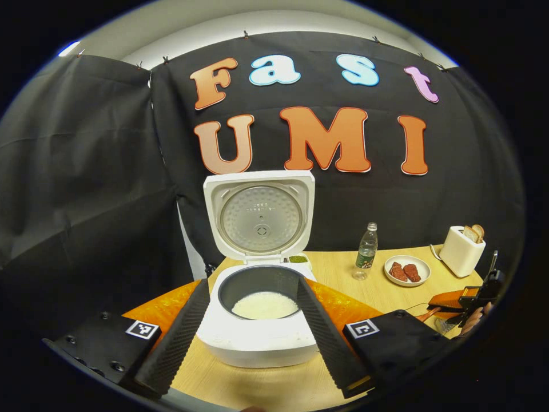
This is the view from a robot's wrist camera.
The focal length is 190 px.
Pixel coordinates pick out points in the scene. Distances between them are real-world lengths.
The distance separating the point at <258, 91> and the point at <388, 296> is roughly 102 cm.
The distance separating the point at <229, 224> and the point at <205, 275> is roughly 97 cm.
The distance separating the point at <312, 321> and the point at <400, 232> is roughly 81 cm.
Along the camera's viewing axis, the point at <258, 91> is 67 cm out.
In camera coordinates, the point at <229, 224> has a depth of 42 cm.
